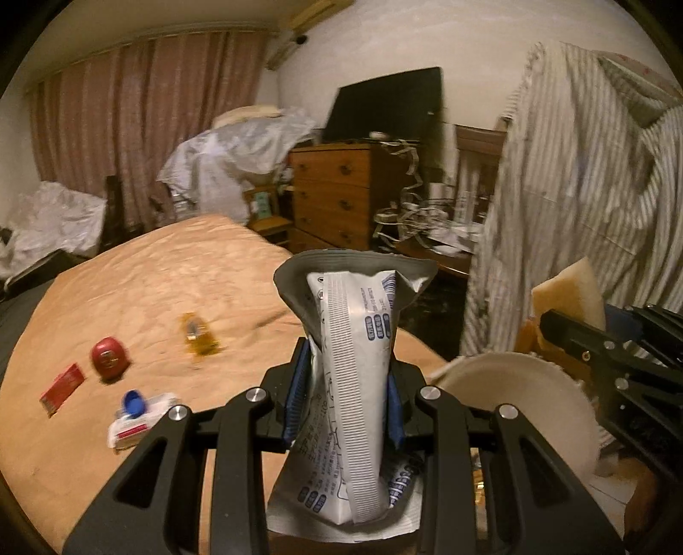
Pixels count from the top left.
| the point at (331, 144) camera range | 4.4 ft |
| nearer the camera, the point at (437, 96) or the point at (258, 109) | the point at (437, 96) |
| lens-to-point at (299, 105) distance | 6.8 ft |
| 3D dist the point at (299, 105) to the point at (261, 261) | 7.1 ft |
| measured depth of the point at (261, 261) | 2.3 ft |
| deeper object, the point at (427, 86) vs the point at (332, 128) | the point at (332, 128) |
